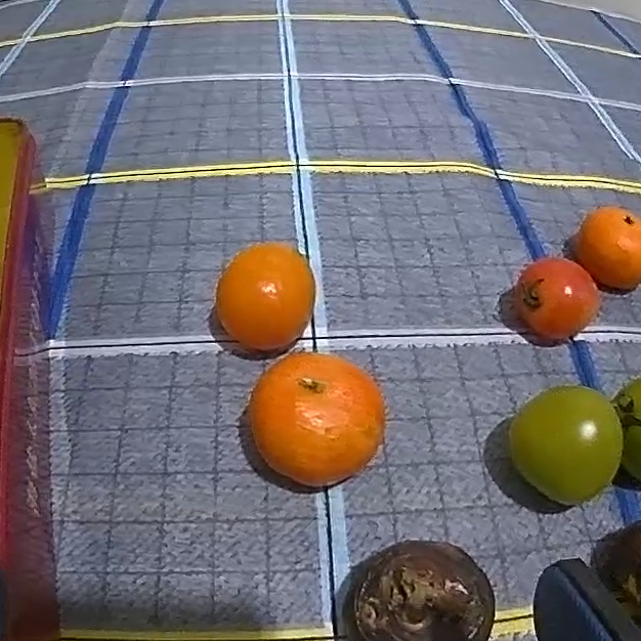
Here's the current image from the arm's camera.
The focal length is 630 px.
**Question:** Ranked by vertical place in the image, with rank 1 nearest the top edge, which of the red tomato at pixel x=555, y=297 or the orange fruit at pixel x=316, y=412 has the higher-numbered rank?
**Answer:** the orange fruit

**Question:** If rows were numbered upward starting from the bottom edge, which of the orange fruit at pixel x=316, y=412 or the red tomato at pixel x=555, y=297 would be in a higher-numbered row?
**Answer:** the red tomato

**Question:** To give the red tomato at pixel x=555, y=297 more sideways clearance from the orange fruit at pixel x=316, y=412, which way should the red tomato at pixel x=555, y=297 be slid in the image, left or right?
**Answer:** right

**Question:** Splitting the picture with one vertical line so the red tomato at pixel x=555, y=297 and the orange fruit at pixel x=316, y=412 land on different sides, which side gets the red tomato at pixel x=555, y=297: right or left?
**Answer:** right

